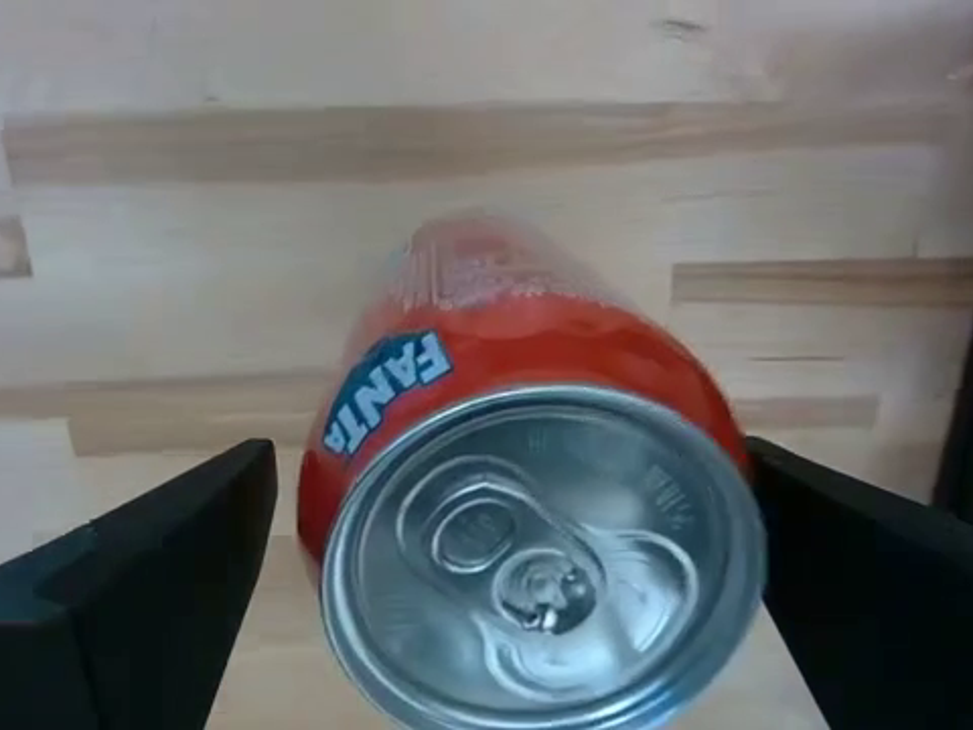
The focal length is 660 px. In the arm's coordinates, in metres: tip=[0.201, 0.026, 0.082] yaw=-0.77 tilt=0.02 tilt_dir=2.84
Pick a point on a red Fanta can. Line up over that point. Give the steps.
Red Fanta can: at (528, 538)
Going straight down, the gripper lands at: (513, 473)
Offset right in the image ≈ 0.000 m
Offset up in the image ≈ 0.006 m, after correcting for the viewing angle (in raw pixels, the point is below the landing spot)
Image right, in the arm's axes = (cos(yaw), sin(yaw)) = (cos(-0.77), sin(-0.77)) = (0.718, -0.696)
Image up, in the arm's axes = (-sin(yaw), cos(yaw)) = (0.696, 0.718)
Move = offset right × image right + offset up × image up = 0.000 × (0.718, -0.696) + 0.006 × (0.696, 0.718) = (0.004, 0.004) m
Goal = tip + move = (0.201, 0.026) + (0.004, 0.004) = (0.205, 0.030) m
Distance to move = √(0.004² + 0.004²) = 0.006 m
Lined up before moving (within 0.02 m)? 0.006 < 0.02, so yes
